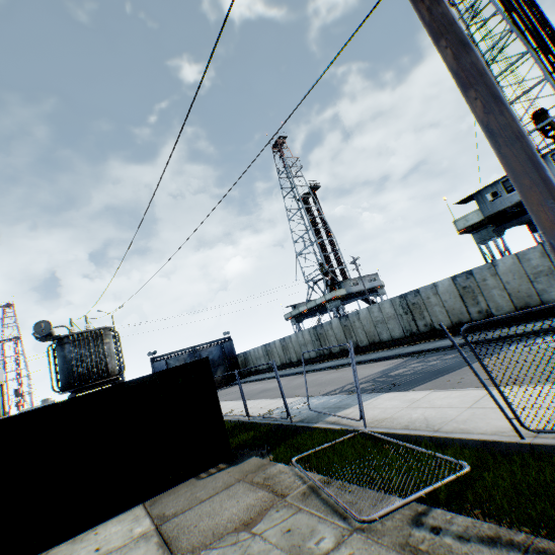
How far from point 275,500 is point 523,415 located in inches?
196

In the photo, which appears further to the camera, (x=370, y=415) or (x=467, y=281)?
(x=467, y=281)

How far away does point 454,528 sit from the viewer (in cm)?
407

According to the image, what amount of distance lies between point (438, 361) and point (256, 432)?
9.00 m

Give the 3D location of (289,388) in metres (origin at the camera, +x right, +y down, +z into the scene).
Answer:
(0.79, 7.51, 22.50)

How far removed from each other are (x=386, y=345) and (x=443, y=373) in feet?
40.5

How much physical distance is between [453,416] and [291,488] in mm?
3927

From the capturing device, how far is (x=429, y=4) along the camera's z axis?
2.51 m

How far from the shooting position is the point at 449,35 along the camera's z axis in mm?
2442

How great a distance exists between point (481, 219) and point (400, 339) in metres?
9.75

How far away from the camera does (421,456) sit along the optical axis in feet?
19.4

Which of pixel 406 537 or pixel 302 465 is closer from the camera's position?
pixel 406 537

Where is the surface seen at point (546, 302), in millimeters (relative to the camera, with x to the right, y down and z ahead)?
(13175, 1196, 16103)

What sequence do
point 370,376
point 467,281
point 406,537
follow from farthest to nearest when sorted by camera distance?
point 467,281, point 370,376, point 406,537

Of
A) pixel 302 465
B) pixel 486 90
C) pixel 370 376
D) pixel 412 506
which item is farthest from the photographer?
pixel 370 376

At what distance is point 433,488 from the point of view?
195 inches

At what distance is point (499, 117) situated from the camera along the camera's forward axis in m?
2.28

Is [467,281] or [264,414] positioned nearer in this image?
[264,414]

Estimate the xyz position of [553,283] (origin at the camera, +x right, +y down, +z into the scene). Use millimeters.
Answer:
(13250, 250, 15729)

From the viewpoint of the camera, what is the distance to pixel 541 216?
218 centimetres

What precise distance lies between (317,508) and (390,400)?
5788mm

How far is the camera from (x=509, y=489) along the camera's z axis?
14.8 ft

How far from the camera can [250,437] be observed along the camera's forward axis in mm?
11985
